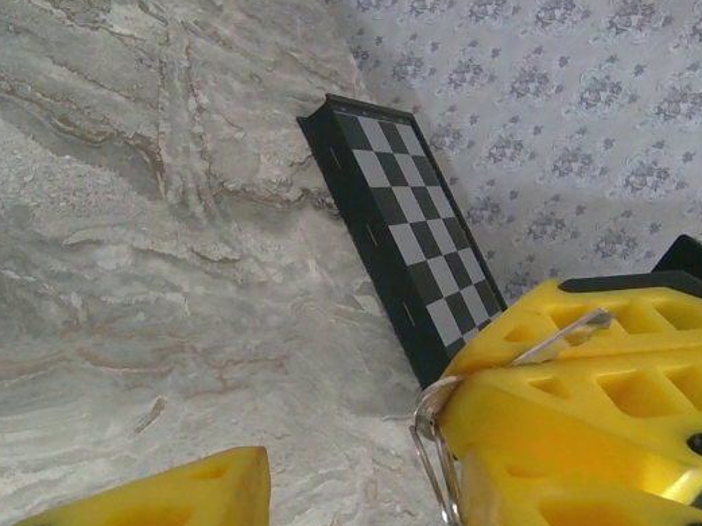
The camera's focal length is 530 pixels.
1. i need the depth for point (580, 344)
Approx. 4 in
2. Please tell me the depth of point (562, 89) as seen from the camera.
Approx. 26 in
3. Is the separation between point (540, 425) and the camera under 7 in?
Yep
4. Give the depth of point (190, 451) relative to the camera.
Approx. 11 in
